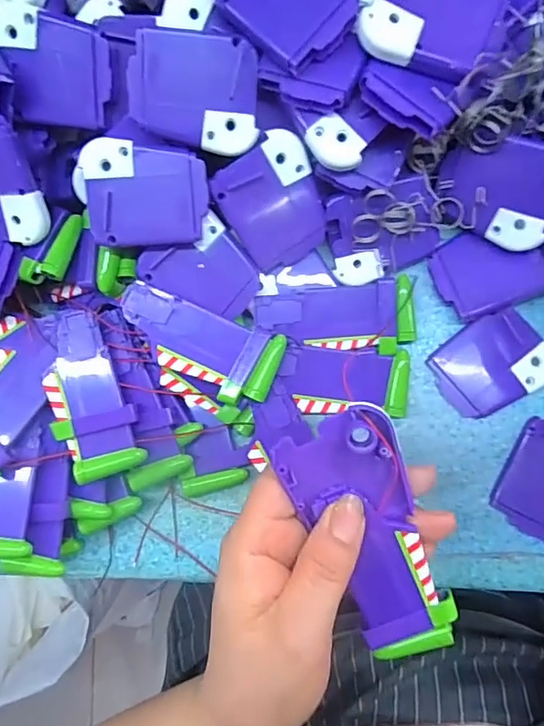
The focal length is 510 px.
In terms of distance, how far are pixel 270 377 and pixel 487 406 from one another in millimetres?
123

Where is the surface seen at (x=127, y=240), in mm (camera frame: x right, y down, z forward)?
(-75, -64, 264)

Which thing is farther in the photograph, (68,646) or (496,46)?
(68,646)

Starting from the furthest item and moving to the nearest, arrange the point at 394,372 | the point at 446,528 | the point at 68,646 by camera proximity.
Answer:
the point at 68,646
the point at 394,372
the point at 446,528

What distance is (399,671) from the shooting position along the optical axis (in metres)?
0.30

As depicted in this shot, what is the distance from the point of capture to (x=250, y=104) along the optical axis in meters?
0.25

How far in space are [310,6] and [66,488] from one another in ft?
0.89

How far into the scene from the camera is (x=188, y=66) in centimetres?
24.1

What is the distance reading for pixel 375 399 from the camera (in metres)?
0.29

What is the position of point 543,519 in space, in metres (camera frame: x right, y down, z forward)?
(0.150, 0.086, 0.279)

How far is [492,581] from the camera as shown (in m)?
0.28

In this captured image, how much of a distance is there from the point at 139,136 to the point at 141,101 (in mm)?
16

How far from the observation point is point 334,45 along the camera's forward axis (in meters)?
0.23

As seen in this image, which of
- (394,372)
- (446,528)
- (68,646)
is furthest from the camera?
(68,646)

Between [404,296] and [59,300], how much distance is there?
0.20 meters

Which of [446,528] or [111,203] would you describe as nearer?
[446,528]

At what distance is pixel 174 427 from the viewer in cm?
29.1

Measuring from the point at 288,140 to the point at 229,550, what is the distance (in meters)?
0.20

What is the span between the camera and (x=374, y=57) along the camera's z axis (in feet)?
0.77

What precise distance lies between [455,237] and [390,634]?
0.21 m

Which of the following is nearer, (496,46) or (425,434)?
(496,46)

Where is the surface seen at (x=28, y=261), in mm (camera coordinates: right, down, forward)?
(-134, -55, 277)

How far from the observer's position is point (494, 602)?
1.275 feet
